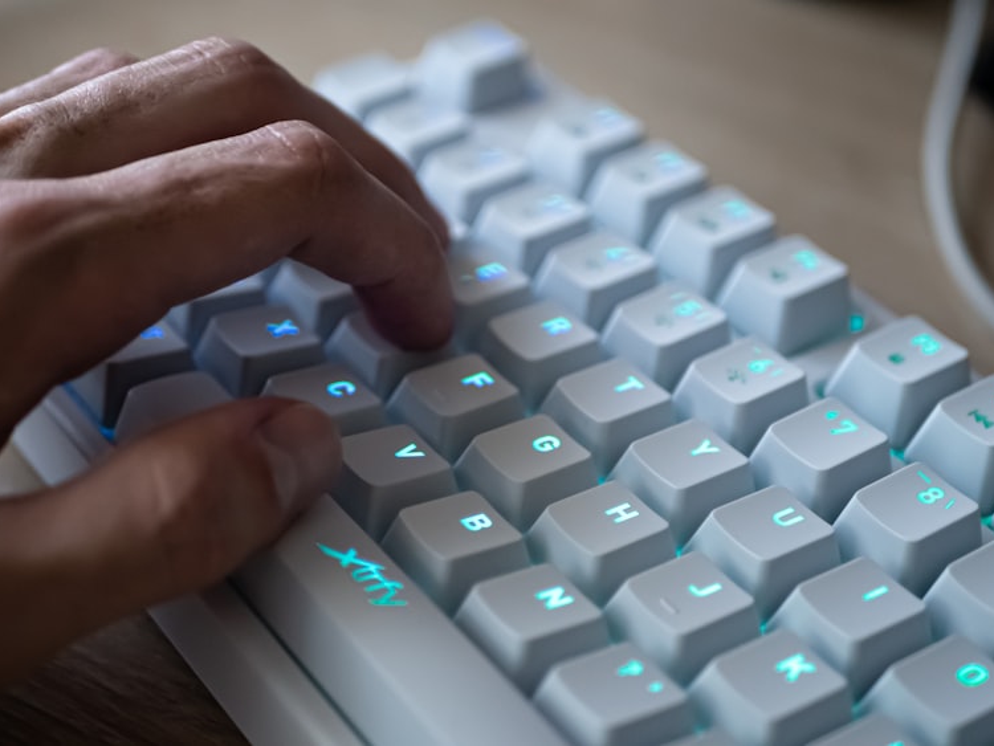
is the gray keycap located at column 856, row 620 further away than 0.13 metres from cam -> Yep.
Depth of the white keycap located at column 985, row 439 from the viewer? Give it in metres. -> It's about 0.302 metres away.
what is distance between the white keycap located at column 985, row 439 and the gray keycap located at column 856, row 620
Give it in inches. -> Around 1.6 inches.
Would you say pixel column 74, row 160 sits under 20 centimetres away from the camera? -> Nope.
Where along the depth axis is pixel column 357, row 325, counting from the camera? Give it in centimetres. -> Roughly 32.7 centimetres.
